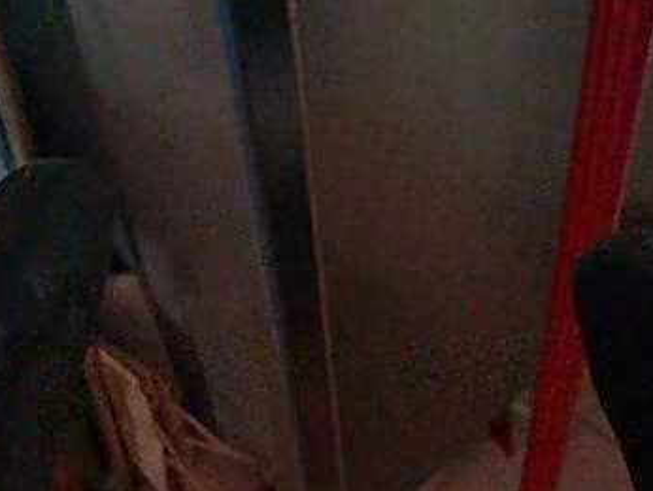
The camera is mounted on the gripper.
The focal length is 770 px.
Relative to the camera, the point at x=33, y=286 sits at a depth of 2.9 inches.
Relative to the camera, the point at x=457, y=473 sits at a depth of 35.3 inches.
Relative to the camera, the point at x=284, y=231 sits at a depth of 18.2 inches.
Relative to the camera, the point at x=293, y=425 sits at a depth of 25.7 inches.
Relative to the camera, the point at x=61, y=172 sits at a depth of 3.6 inches.
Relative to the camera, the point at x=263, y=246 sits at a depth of 19.3 inches.
